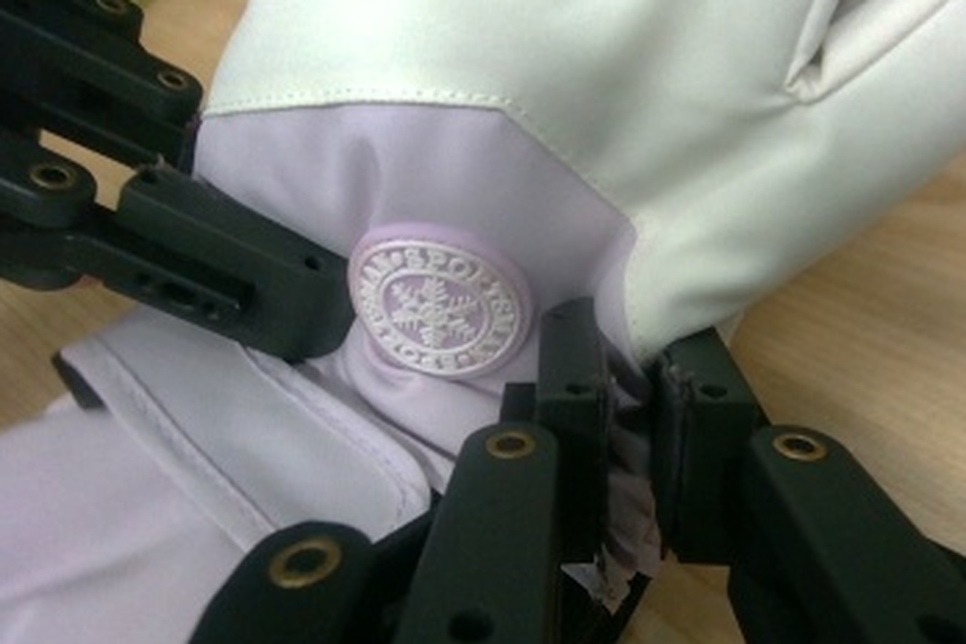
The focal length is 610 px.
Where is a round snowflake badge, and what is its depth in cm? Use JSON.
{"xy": [439, 295], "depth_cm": 9.0}
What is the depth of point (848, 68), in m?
0.071
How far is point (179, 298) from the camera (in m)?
0.086
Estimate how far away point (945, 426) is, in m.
0.125
